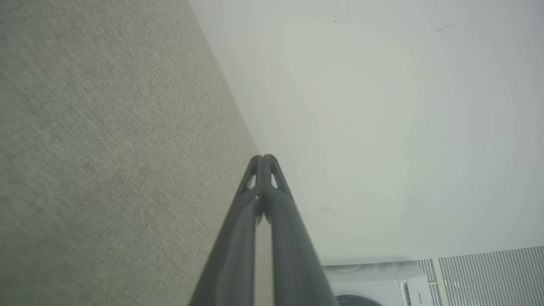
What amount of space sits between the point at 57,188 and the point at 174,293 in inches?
4.94

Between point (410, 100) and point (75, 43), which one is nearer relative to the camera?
point (75, 43)

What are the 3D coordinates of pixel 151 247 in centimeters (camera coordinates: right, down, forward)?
(-9.6, 8.1, 16.3)

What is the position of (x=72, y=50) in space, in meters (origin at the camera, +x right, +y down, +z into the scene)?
(-0.133, -0.064, 0.132)

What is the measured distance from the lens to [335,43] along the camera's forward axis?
0.456 m

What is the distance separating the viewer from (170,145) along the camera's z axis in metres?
0.200

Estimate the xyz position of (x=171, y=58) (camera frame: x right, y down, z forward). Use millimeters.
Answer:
(-111, -97, 227)

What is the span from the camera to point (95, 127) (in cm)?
13.8

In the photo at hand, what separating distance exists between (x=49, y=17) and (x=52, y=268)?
152mm

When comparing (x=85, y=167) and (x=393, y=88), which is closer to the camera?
(x=85, y=167)

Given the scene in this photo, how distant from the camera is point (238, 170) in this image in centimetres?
31.9

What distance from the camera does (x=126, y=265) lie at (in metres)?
0.143

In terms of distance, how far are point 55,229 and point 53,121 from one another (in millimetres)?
63

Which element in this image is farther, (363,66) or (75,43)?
(363,66)

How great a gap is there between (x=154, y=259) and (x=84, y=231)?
0.196ft

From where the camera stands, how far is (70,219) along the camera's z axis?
0.384 ft

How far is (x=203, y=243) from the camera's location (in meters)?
0.215

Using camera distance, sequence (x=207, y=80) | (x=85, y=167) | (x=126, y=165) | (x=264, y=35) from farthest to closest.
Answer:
(x=264, y=35)
(x=207, y=80)
(x=126, y=165)
(x=85, y=167)

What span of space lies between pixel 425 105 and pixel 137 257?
63.9 cm

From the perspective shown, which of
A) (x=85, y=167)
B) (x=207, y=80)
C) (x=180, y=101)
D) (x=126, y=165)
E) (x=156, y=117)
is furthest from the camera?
(x=207, y=80)

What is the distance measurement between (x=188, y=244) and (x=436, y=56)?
0.592m

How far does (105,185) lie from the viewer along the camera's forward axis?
0.454ft

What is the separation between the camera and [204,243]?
21.5cm
